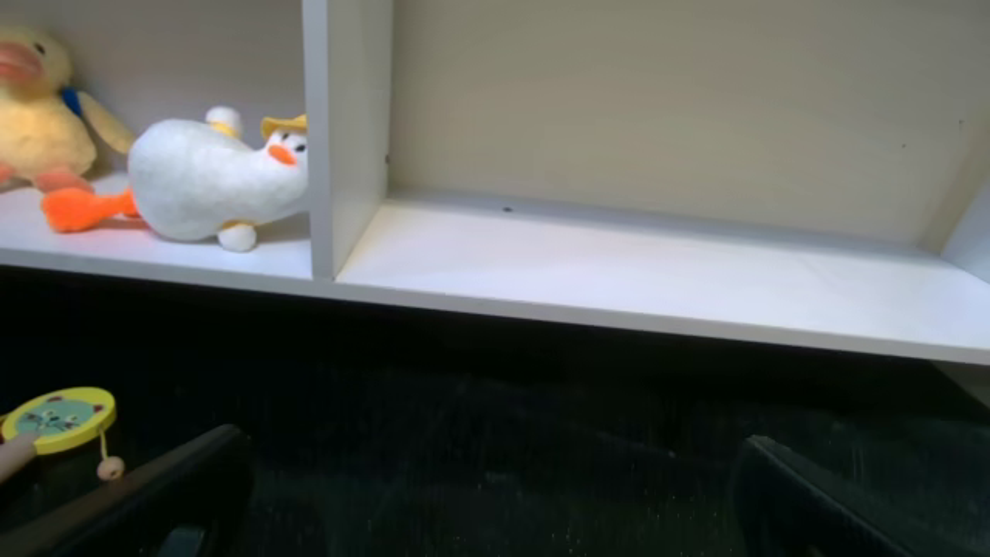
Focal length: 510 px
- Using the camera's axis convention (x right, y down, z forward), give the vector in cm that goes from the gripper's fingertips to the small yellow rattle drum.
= [-24.3, 4.6, 18.2]
